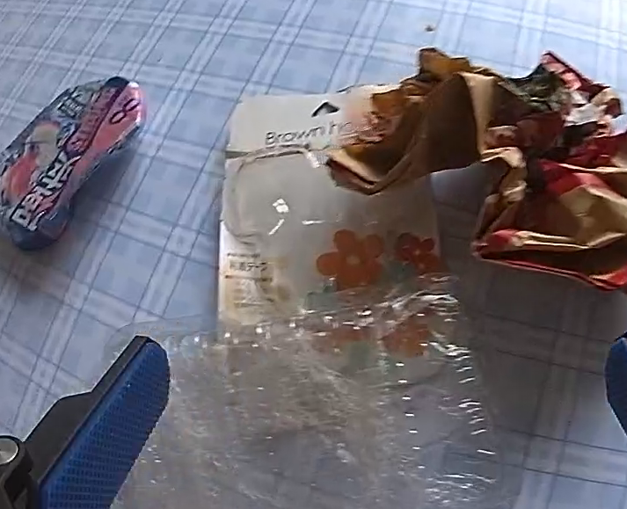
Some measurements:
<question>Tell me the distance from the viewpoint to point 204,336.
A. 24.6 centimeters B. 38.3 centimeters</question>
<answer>A</answer>
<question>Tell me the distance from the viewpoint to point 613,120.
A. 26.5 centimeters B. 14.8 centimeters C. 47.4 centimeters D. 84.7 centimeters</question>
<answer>A</answer>
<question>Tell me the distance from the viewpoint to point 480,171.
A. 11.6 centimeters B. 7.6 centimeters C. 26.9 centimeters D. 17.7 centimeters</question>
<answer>C</answer>
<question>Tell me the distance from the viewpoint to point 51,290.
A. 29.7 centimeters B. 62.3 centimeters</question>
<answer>A</answer>
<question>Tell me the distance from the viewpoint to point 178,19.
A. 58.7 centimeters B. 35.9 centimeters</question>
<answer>B</answer>
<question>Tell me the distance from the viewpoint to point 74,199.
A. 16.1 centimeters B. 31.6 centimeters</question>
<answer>B</answer>
